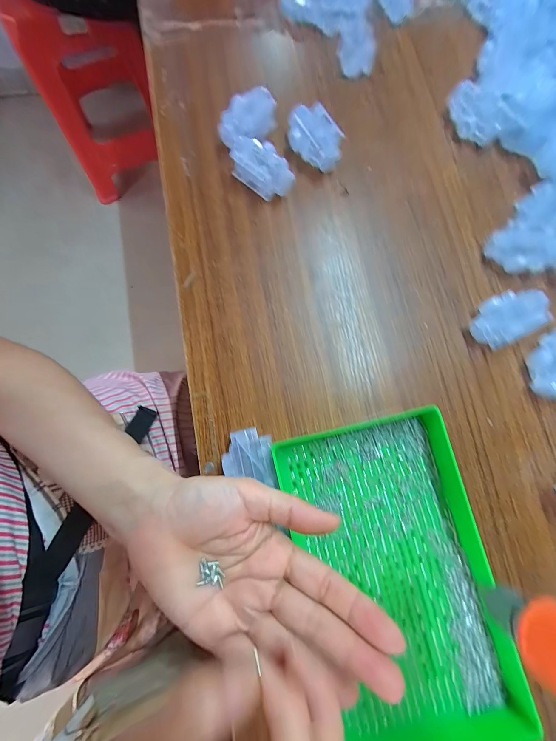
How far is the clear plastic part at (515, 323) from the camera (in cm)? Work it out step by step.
Endpoints: (470, 334), (547, 296)
True size ≈ 8.5 cm
Size in the image = √((547 − 470)² + (334 − 296)²) = 86 px
Focal length ≈ 290 px
Distance from the camera = focal length × true size / size in the image = 290 × 8.5 / 86 = 28.7 cm
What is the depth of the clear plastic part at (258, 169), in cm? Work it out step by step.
Endpoints: (233, 144), (290, 189)
True size ≈ 7.8 cm
Size in the image = √((290 − 233)² + (189 − 144)²) = 73 px
Distance from the camera = focal length × true size / size in the image = 290 × 7.8 / 73 = 31.0 cm
